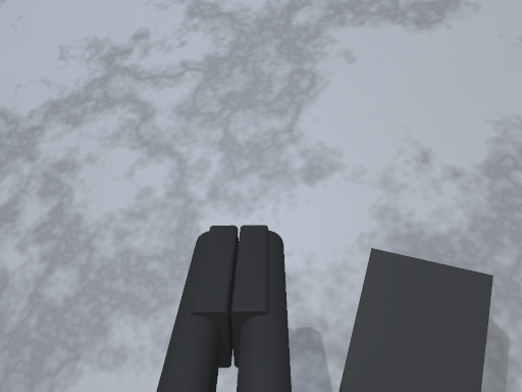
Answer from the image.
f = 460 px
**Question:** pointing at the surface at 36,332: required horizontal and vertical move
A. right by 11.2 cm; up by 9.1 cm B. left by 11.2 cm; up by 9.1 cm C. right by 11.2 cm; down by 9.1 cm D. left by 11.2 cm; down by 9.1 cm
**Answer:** D

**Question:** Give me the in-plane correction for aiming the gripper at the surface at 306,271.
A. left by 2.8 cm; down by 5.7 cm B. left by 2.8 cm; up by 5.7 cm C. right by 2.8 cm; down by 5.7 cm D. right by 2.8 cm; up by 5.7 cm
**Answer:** C

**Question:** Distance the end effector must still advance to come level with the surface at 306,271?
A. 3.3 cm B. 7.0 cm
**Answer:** B

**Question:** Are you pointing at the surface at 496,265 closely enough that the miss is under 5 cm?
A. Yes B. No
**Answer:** B

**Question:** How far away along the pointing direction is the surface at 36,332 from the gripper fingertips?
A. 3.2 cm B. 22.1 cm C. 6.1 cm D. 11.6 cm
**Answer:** C

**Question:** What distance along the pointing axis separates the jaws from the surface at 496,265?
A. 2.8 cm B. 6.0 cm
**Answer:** B

